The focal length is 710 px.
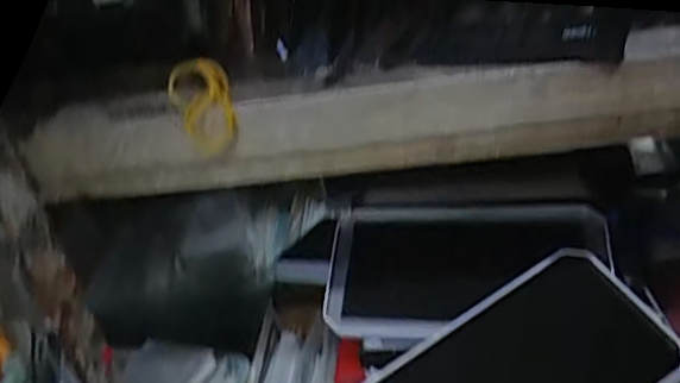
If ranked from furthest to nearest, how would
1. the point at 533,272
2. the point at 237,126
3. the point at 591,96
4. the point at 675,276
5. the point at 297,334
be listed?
the point at 297,334
the point at 675,276
the point at 533,272
the point at 237,126
the point at 591,96

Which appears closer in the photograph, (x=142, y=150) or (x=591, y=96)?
(x=591, y=96)

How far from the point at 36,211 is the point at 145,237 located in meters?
0.480

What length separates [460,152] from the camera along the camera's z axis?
0.300 m

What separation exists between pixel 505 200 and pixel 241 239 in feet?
1.057

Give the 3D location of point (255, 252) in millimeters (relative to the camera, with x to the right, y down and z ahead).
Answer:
(-87, 63, 724)

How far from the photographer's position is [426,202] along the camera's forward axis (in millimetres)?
456

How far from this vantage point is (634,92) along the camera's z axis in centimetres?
26.6

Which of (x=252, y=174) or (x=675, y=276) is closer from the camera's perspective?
(x=252, y=174)

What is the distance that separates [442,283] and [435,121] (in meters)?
0.170

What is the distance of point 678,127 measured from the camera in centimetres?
28.4

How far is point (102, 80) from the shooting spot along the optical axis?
1.069 feet

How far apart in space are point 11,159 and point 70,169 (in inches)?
0.99

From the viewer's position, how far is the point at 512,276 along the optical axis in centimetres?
41.2

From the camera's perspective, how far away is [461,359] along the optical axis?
46.1cm

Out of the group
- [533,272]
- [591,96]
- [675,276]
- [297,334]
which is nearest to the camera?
[591,96]

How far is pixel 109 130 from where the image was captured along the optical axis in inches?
12.49

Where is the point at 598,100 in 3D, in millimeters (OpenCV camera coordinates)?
(99, -35, 271)

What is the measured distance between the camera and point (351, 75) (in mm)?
311

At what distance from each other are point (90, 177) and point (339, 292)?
18.7 cm

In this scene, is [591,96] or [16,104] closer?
[591,96]

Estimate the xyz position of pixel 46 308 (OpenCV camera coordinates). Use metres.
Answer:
(-0.139, 0.055, 0.336)

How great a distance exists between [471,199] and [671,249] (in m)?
0.138
